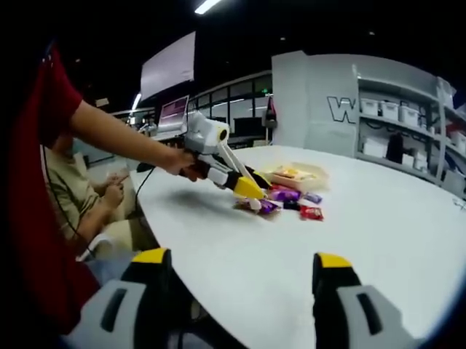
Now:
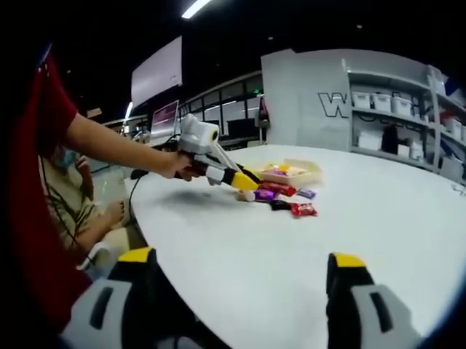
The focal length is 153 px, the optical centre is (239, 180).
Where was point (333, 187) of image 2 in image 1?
[339, 194]
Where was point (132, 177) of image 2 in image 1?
[138, 170]
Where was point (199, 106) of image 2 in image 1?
[207, 102]
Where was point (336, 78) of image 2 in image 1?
[346, 83]
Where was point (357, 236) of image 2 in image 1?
[360, 243]
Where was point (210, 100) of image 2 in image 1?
[218, 97]
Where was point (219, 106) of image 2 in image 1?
[227, 103]
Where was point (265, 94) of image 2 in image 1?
[274, 94]
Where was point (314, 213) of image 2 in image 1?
[320, 218]
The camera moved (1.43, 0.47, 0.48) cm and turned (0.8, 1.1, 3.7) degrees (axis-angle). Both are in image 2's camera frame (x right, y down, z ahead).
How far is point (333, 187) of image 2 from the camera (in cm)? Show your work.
Match in image 1: (339, 194)
Lens distortion: too large to triangulate
Depth by eye ≈ 33.0 cm
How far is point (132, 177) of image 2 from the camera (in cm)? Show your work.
Match in image 1: (138, 170)
Lens distortion: too large to triangulate
Depth by eye ≈ 53.3 cm
